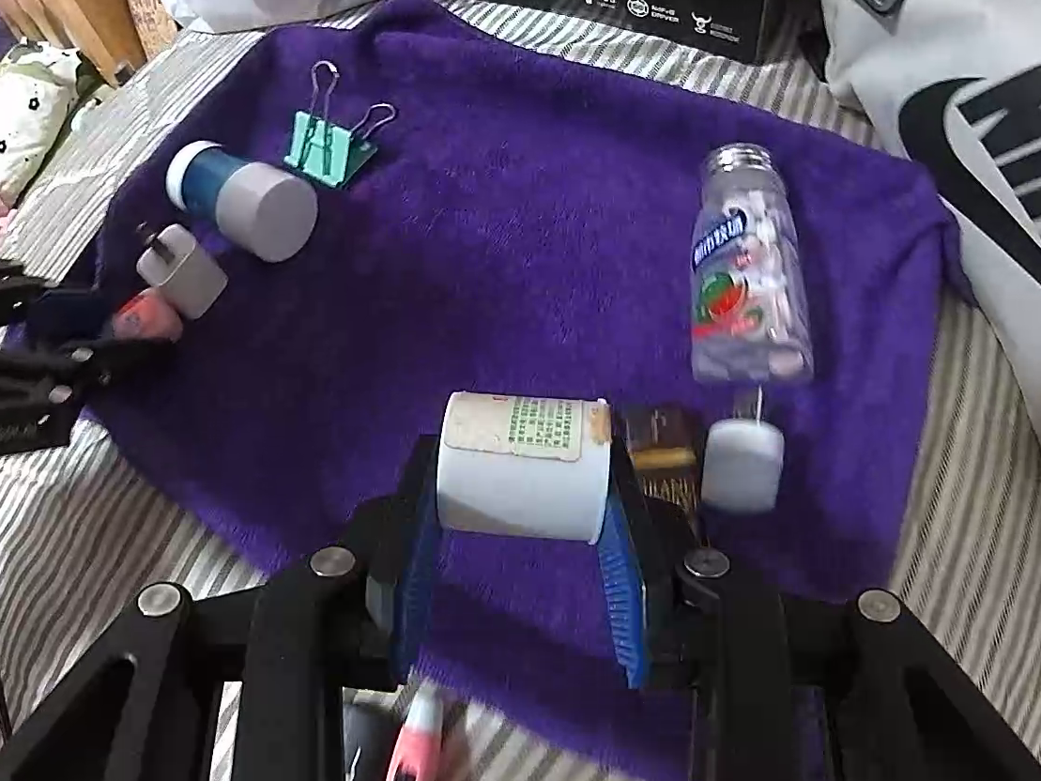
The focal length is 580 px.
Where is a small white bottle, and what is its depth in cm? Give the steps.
Pixel: (522, 466)
Edge pixels: (438, 462), (609, 473)
Apparent size = sqrt((609 - 438)^2 + (473 - 462)^2) = 171 px
Actual size ≈ 3.1 cm
Distance from the camera = focal length * actual size / apparent size = 580 * 3.1 / 171 = 10.5 cm
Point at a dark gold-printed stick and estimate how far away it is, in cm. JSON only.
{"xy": [663, 442], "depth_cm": 16.2}
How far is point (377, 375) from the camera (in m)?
0.197
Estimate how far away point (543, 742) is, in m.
0.134
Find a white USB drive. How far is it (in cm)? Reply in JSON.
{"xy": [742, 461], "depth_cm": 14.6}
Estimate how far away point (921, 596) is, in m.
0.136
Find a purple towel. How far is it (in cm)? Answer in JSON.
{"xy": [527, 268], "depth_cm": 21.0}
